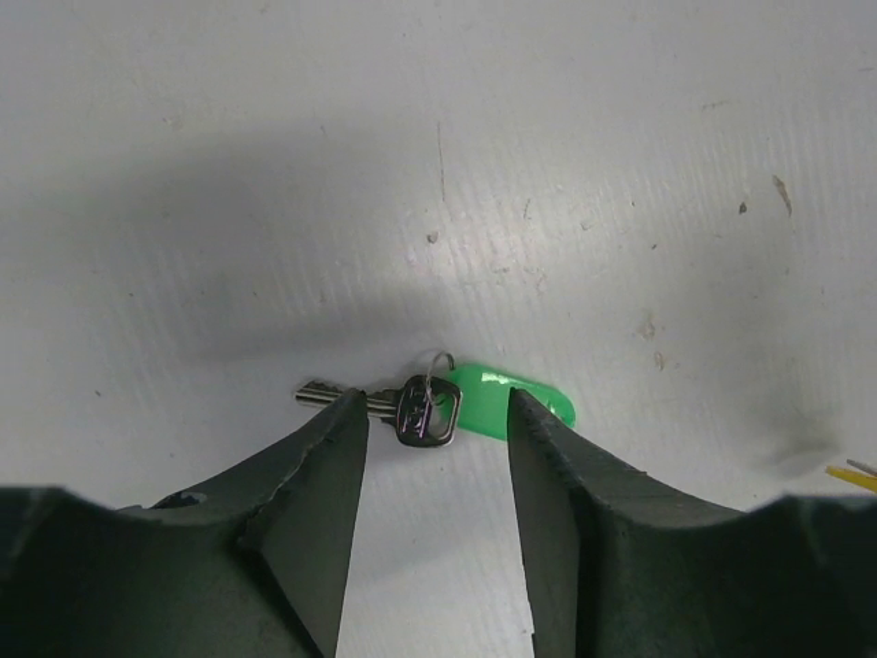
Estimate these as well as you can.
The green-capped key within 4.4 cm of the fingers' ends? Reply YES or NO.
YES
